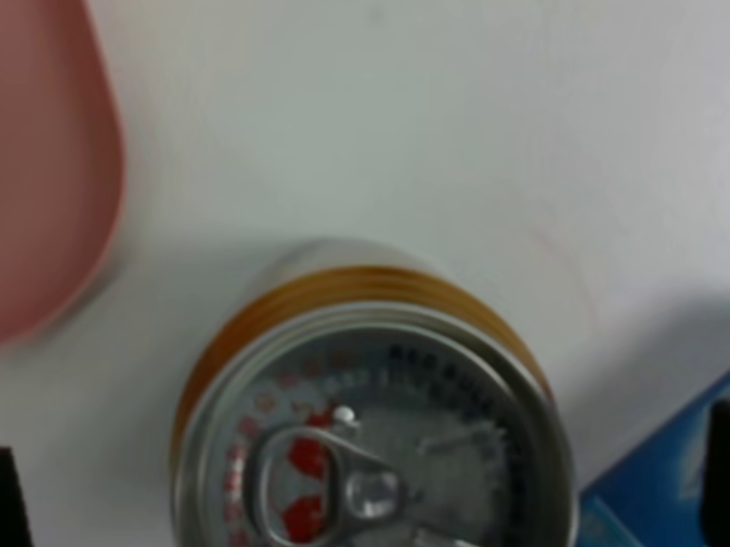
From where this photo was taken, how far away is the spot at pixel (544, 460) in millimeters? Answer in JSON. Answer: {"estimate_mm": 131}
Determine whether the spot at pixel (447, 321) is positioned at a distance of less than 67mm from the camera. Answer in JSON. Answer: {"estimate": false}
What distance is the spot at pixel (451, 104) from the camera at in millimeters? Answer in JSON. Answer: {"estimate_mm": 204}
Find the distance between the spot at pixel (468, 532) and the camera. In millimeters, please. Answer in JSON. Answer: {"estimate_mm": 134}
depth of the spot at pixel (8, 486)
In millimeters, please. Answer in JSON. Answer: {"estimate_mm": 106}
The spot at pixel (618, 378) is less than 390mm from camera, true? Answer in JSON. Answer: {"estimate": true}
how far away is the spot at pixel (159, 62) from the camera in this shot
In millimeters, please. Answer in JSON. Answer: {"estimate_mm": 195}
